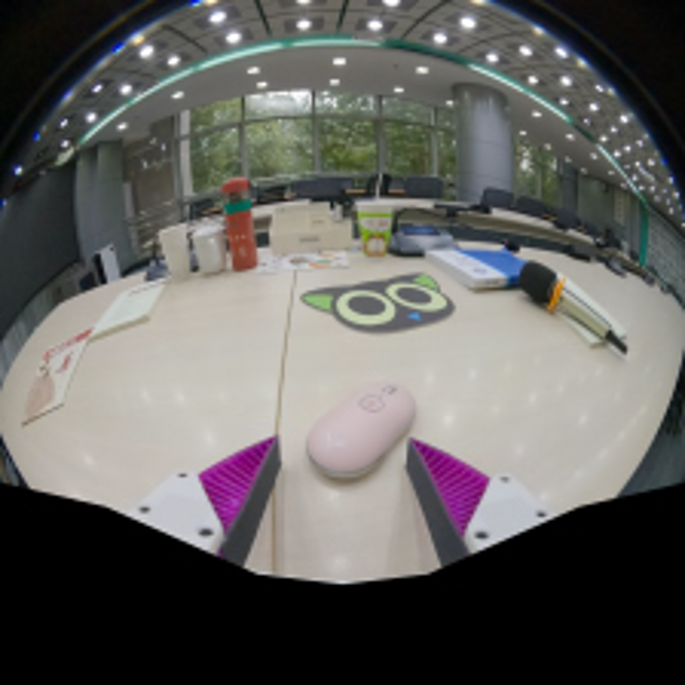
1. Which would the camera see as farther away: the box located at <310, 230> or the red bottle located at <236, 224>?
The box
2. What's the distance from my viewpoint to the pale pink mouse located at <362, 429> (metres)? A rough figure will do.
0.19 m
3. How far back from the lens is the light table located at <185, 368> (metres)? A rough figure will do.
0.29 m
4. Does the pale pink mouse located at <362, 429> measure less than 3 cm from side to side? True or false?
False
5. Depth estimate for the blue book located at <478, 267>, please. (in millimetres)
491 mm
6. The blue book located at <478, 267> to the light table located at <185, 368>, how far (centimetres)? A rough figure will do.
55 cm
